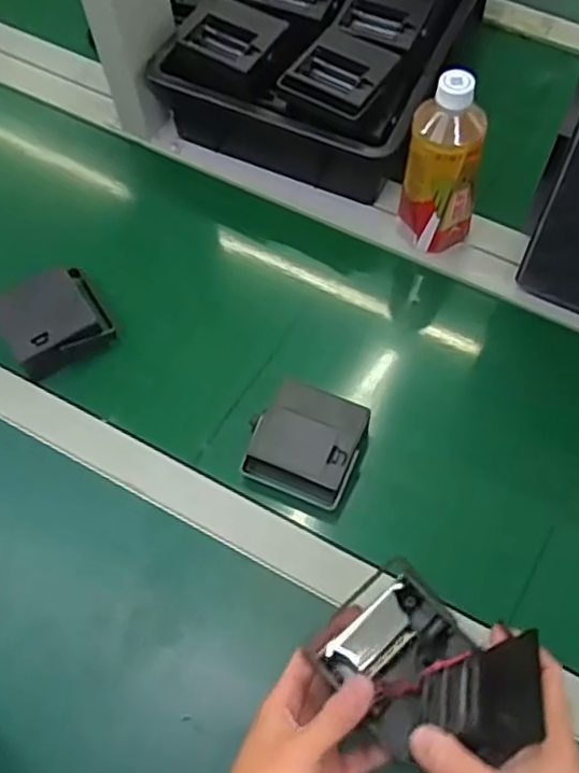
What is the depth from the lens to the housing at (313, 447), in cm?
61.9
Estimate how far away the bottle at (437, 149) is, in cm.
66.6
